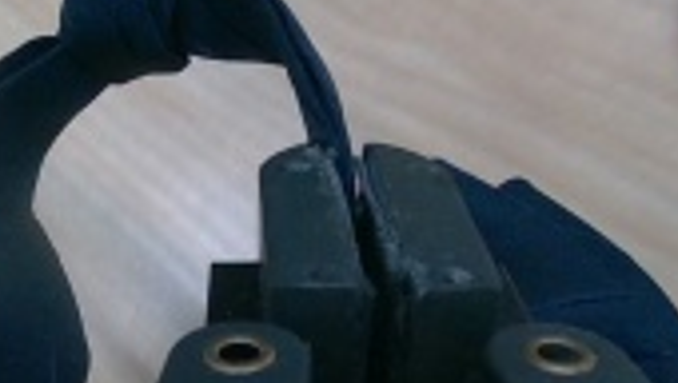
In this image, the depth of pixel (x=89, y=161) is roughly 0.179 m.
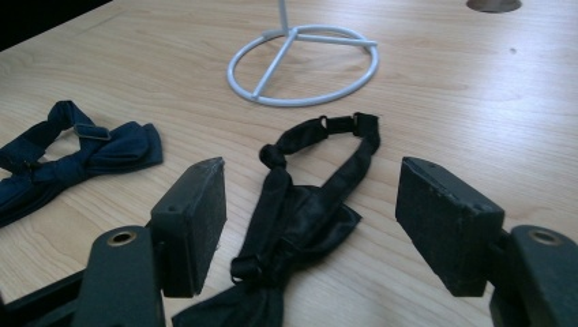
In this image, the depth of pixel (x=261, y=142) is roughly 0.206 m.
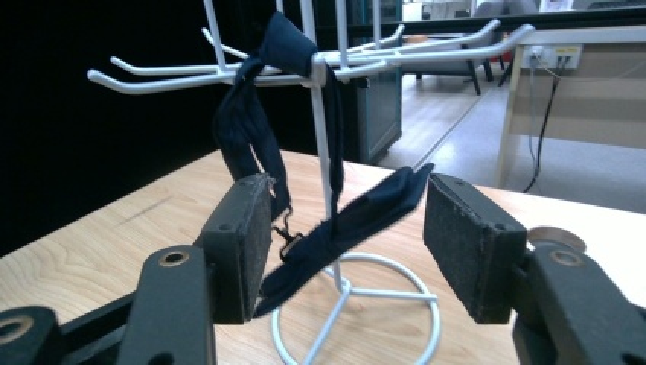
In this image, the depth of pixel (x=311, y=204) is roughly 0.432 m.
